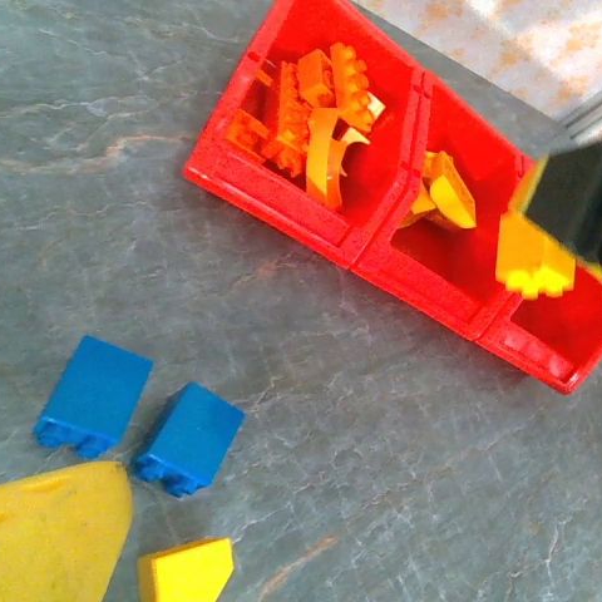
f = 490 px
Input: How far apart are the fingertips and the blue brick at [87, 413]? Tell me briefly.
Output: It's 15.8 centimeters.
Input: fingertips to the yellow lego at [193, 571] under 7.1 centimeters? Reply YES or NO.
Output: NO
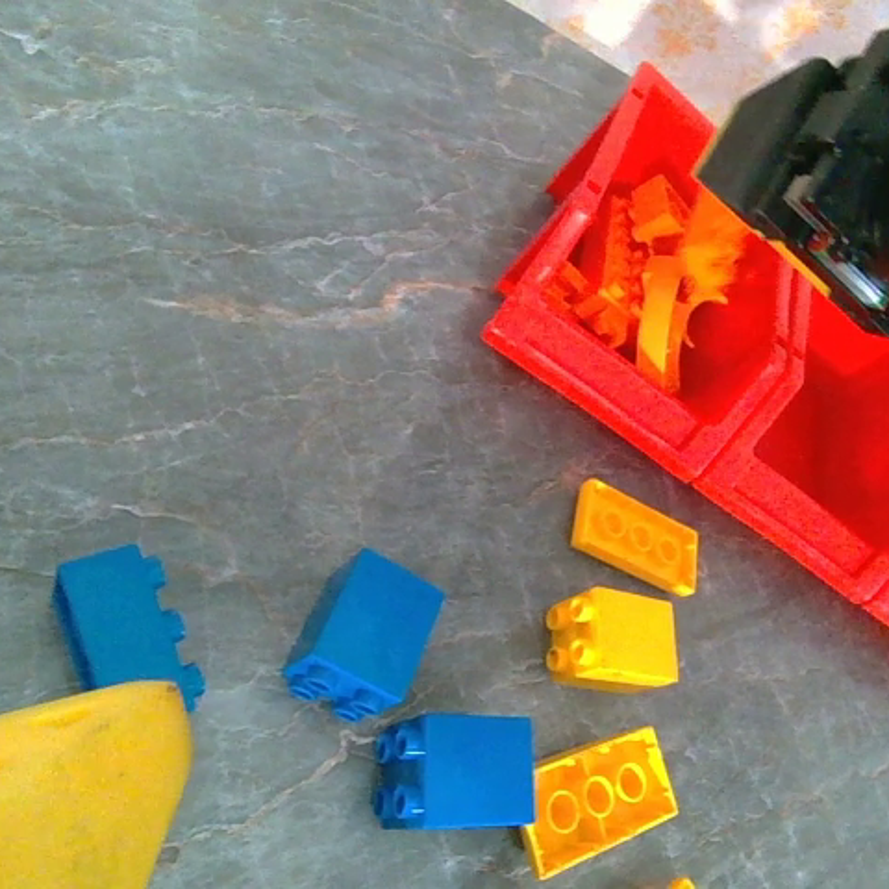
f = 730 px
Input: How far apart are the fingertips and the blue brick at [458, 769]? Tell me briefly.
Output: It's 14.2 centimeters.
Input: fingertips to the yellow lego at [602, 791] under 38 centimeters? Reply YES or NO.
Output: YES
